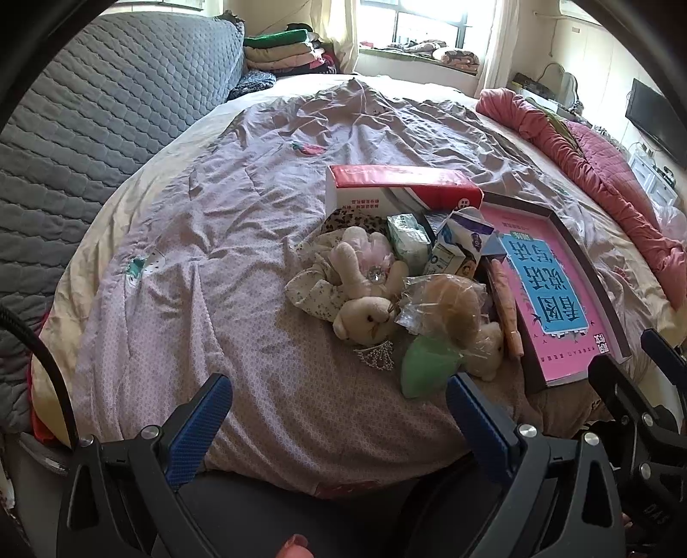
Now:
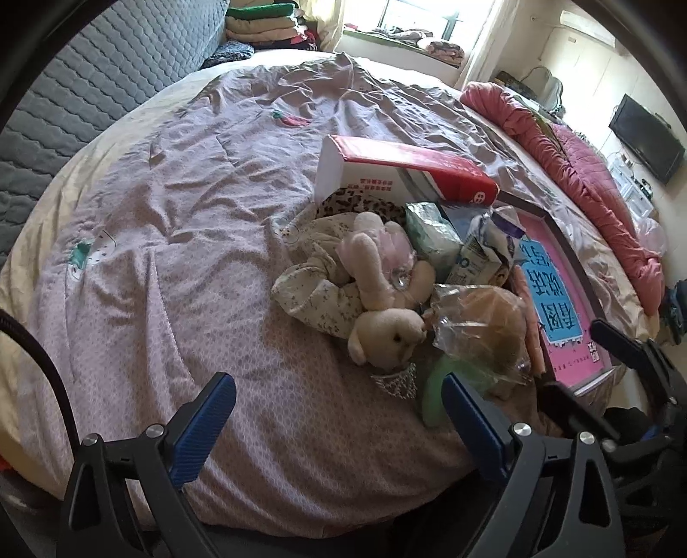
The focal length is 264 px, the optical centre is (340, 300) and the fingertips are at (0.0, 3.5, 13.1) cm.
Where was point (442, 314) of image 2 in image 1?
[409, 300]
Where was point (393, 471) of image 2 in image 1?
[372, 433]
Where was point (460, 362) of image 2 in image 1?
[424, 338]
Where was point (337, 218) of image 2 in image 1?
[334, 233]
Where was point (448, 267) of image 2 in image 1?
[422, 264]
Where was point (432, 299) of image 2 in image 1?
[402, 289]
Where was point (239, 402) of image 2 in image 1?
[255, 369]
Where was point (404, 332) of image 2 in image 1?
[374, 313]
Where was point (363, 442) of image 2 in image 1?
[347, 404]
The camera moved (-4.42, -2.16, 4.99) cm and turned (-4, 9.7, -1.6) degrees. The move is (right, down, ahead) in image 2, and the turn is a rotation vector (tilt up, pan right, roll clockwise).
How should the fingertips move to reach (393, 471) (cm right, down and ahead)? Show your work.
In image 1: (372, 433)
Lens distortion: too large to triangulate
Depth by eye ≈ 14.4 cm
Right of the camera ≈ 3.4 cm
Down from the camera ≈ 11.2 cm
From the fingertips = (right, down, depth) − fingertips = (3.4, 11.2, 14.4) − (0.0, 3.5, 13.1) = (3.4, 7.7, 1.3) cm
Would closing now pinch that exact spot? no
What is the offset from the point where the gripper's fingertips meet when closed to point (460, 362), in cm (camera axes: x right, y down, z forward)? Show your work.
In image 1: (424, 338)
Lens distortion: too large to triangulate
Depth by eye ≈ 14.9 cm
Right of the camera ≈ 7.4 cm
Down from the camera ≈ 3.8 cm
From the fingertips = (right, down, depth) − fingertips = (7.4, 3.8, 14.9) − (0.0, 3.5, 13.1) = (7.4, 0.3, 1.8) cm
Would closing now pinch that exact spot? no
